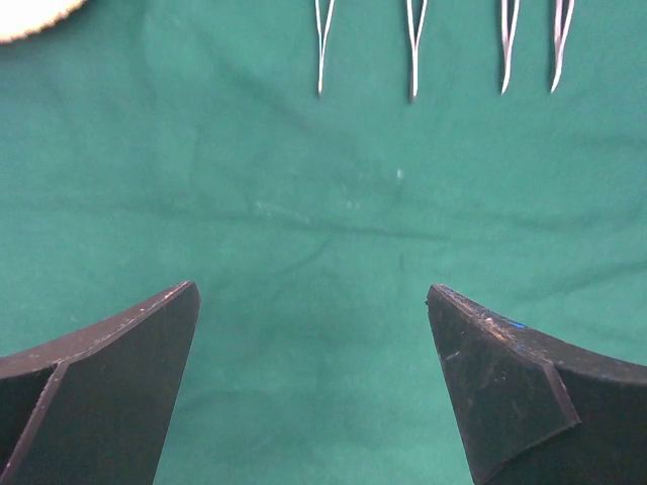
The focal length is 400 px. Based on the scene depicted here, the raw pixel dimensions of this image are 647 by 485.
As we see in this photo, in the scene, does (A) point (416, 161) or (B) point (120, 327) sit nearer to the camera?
(B) point (120, 327)

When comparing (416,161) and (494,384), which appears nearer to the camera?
(494,384)

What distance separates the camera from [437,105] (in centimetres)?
22.6

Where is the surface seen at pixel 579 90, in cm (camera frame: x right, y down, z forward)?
(15.4, -9.1, 22.8)

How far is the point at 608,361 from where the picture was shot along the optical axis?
7.8 centimetres

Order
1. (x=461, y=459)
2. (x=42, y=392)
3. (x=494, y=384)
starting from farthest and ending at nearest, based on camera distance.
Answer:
(x=461, y=459) → (x=494, y=384) → (x=42, y=392)

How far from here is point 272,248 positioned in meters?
0.219

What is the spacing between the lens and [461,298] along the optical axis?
124 millimetres

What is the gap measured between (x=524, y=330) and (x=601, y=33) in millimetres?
229

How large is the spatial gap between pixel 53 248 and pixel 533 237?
0.268m

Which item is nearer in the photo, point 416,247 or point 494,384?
point 494,384

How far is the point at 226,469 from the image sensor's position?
0.211 m

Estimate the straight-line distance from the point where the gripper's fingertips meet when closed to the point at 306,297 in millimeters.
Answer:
69

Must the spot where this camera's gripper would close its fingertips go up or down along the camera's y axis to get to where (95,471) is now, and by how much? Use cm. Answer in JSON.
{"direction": "down", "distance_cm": 2.9}

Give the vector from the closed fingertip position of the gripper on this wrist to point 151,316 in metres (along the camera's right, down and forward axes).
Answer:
(-0.044, 0.001, -0.041)

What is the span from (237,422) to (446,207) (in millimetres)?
165

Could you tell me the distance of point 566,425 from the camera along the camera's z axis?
68 mm

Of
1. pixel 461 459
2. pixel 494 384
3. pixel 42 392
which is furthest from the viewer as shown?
pixel 461 459

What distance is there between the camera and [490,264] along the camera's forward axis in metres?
0.220

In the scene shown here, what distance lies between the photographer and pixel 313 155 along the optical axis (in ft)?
0.730

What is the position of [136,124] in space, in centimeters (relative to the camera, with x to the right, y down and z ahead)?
(-10.1, -6.8, 22.2)

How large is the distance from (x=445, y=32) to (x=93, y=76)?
204mm

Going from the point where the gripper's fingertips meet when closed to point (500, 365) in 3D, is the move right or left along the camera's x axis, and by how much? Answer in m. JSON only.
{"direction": "right", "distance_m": 0.045}

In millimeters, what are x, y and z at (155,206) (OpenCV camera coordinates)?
(-89, -22, 220)

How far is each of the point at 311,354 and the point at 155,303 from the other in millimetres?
116

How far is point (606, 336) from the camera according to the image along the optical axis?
219mm

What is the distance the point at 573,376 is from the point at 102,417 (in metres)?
0.093
